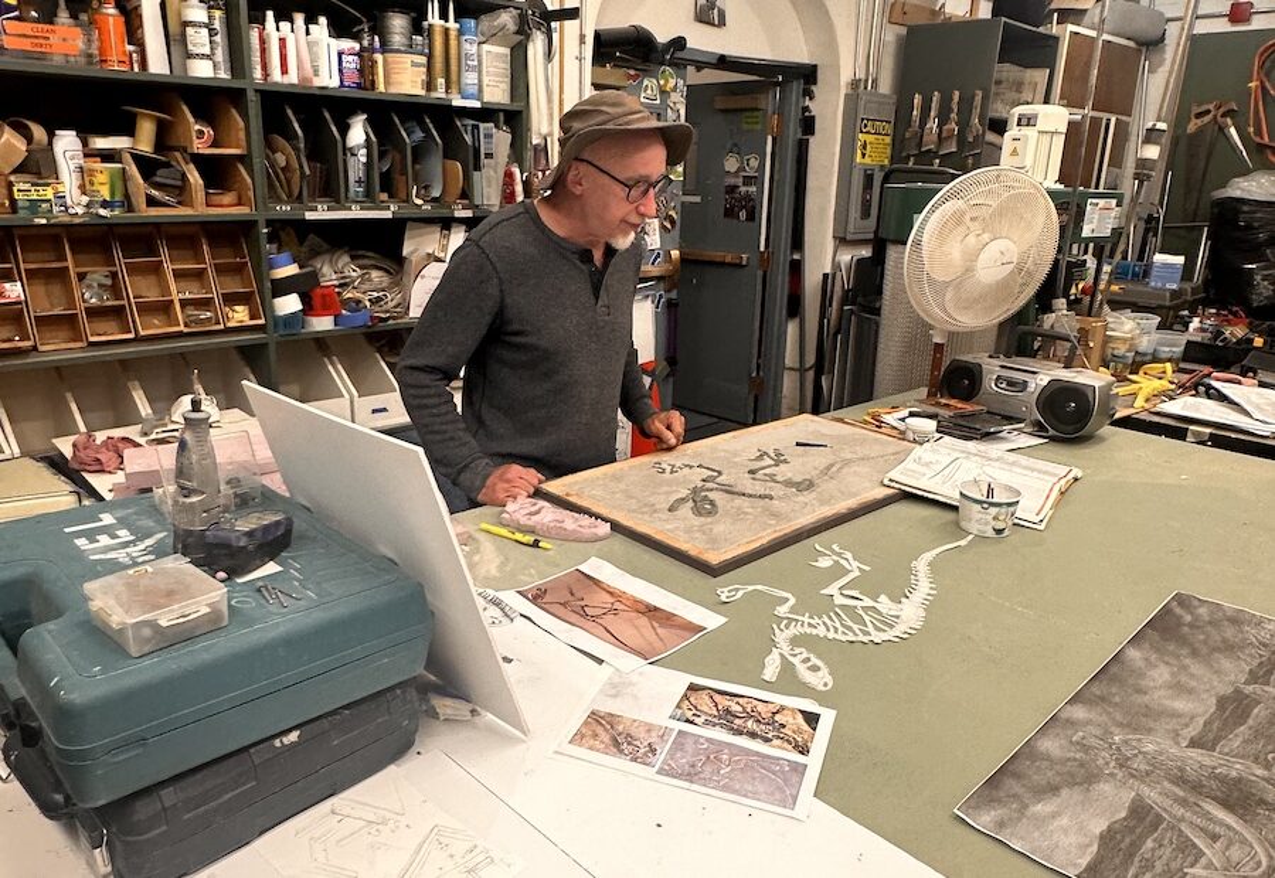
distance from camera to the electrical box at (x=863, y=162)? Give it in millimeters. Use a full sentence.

Relative to the camera, the electrical box at (x=863, y=162) sits at a depth of 4254 mm.

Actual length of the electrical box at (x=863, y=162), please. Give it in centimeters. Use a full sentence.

At its longest, the electrical box at (x=863, y=162) measures roughly 54.1 cm.

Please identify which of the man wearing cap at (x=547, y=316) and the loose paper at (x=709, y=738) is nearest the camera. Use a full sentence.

For the man wearing cap at (x=547, y=316) versus the loose paper at (x=709, y=738), closer to the camera is the loose paper.

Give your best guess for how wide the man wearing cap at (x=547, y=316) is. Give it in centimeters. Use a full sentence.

The man wearing cap at (x=547, y=316) has a width of 44.9 cm.

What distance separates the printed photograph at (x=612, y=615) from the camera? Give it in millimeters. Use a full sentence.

The printed photograph at (x=612, y=615) appears at a camera distance of 1461 mm.

